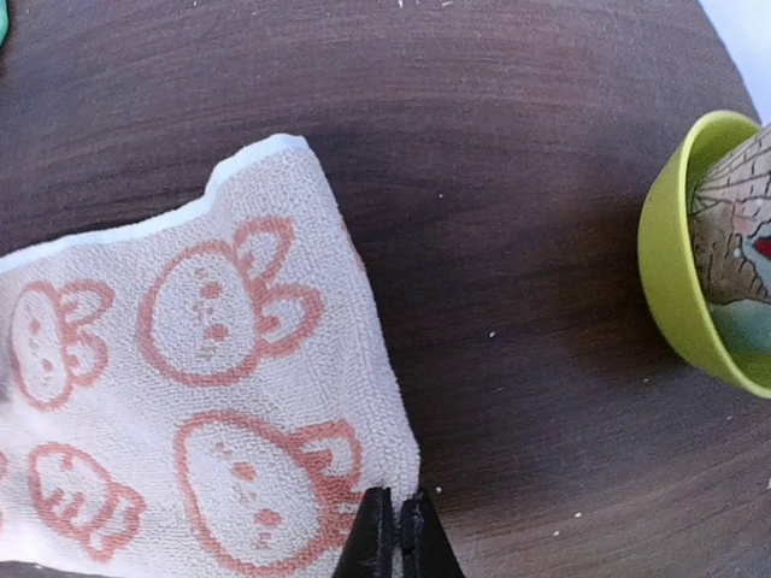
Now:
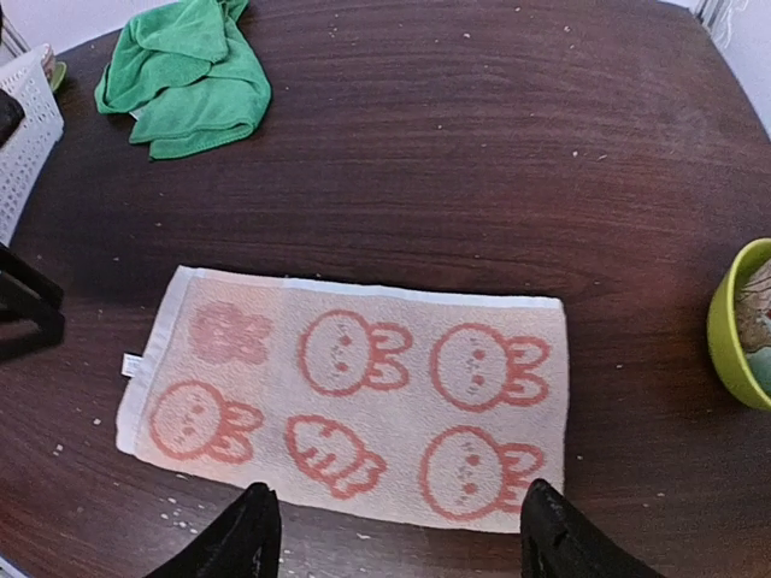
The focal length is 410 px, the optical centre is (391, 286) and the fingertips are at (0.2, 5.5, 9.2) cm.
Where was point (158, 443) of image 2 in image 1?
out of view
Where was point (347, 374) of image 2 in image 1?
[55, 373]
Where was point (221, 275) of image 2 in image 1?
out of view
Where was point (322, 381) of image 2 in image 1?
[37, 391]
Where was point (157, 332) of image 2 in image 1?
out of view
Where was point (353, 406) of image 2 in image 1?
[75, 417]
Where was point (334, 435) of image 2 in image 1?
[75, 465]
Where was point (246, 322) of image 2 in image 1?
out of view
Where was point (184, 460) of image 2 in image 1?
out of view
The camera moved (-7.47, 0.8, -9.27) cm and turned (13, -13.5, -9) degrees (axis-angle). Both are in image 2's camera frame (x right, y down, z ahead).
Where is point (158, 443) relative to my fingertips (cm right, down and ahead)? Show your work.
Same point in image 1: out of view, so can't triangulate
Estimated depth: about 21.1 cm
Right of the camera: about -14.4 cm
Down from the camera: about 9.7 cm
Offset = (right, down, depth) - fingertips = (-14.4, 9.7, 21.1) - (0.2, 5.5, 9.2) = (-14.6, 4.2, 11.9) cm
Between the fingers? no
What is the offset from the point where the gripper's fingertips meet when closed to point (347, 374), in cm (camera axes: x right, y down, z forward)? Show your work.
Same point in image 1: (55, 373)
Lens distortion: too large to triangulate
Estimated depth: about 22.1 cm
Right of the camera = (x - centre x) * depth / focal length = (347 - 391) * 22.1 / 410 = -2.4 cm
Down from the camera = (y - centre y) * depth / focal length = (374 - 286) * 22.1 / 410 = 4.7 cm
Offset = (right, down, depth) - fingertips = (-2.4, 4.7, 22.1) - (0.2, 5.5, 9.2) = (-2.6, -0.8, 12.9) cm
Between the fingers? no
